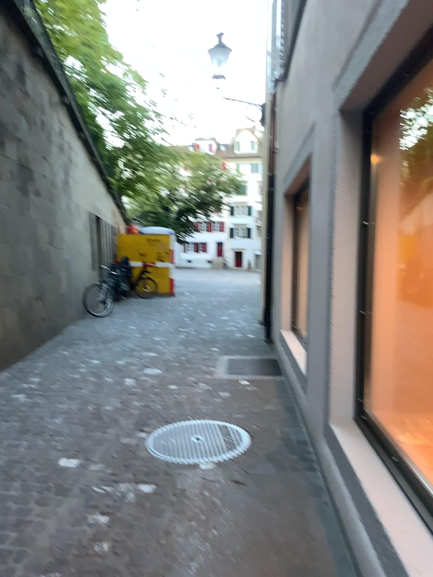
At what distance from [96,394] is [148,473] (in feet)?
5.48

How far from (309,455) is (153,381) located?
7.32 ft

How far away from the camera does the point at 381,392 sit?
264cm

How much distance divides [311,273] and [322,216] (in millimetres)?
450

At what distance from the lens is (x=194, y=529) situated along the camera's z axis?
225 cm

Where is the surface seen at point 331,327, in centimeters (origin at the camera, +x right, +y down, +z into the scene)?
(65, 25, 268)

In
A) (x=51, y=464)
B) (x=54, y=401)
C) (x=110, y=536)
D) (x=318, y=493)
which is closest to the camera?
(x=110, y=536)

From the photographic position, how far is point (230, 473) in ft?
9.30

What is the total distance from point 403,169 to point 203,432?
222 cm

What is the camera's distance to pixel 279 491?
2602mm

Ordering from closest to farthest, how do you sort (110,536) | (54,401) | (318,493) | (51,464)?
1. (110,536)
2. (318,493)
3. (51,464)
4. (54,401)

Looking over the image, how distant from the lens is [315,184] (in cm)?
322

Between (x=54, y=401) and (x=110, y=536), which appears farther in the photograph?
(x=54, y=401)

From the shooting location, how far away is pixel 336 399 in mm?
2678

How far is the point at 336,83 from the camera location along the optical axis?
255 centimetres

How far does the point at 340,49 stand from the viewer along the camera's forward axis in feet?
8.07

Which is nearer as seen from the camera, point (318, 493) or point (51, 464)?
point (318, 493)

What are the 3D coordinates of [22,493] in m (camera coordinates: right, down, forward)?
(-1.04, 1.13, 2.57)

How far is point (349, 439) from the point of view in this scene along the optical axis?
243cm

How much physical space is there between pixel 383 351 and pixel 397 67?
1426 millimetres

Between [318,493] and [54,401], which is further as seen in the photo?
[54,401]

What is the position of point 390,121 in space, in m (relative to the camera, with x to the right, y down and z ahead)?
(0.93, -0.86, 2.56)

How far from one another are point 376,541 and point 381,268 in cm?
137
